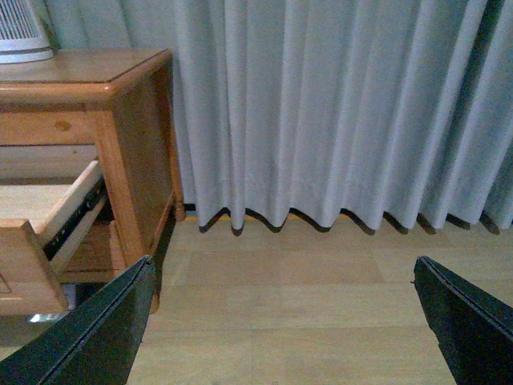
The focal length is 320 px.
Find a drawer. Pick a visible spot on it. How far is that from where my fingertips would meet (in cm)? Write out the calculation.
Where the fingertips would meet: at (281, 268), depth ≈ 10.0 cm
Drawer: at (56, 124), depth ≈ 47.1 cm
Ahead = object depth − fingertip depth = 47.1 − 10.0 = 37.1 cm
Right of the fingertips ≈ -30.6 cm
Down from the fingertips ≈ -12.9 cm
Straight-line distance = √(ahead² + right² + down²) = √(37.1² + (-30.6)² + (-12.9)²) = 49.8 cm
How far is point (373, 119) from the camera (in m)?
0.851
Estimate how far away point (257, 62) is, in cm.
75.8
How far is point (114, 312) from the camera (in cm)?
7.6
